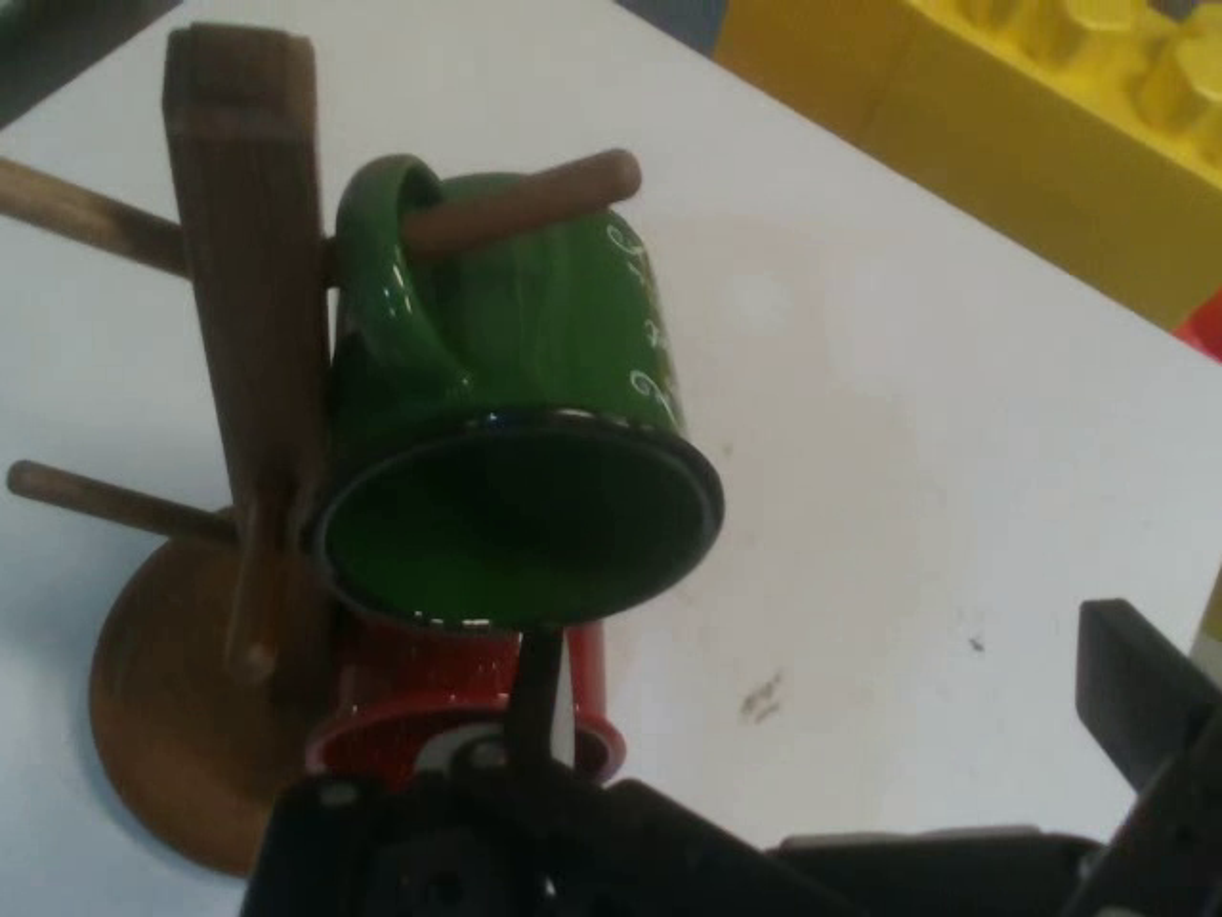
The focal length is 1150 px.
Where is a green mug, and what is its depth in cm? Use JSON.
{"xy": [520, 488], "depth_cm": 29.6}
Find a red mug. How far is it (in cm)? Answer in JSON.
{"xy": [413, 686], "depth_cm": 32.2}
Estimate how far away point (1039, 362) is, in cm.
59.5
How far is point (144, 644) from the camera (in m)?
0.425
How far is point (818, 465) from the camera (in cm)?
54.1
